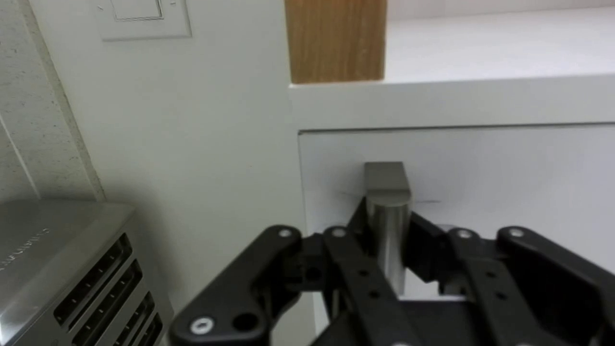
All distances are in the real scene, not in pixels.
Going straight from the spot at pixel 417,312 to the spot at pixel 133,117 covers 546 mm.
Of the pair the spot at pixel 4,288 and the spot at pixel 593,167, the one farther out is the spot at pixel 4,288.
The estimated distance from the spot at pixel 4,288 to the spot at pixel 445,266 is 460 mm.
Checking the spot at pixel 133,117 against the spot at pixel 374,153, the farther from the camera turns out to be the spot at pixel 133,117.
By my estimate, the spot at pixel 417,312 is 87 mm from the camera.
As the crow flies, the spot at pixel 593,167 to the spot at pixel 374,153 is 94 mm.
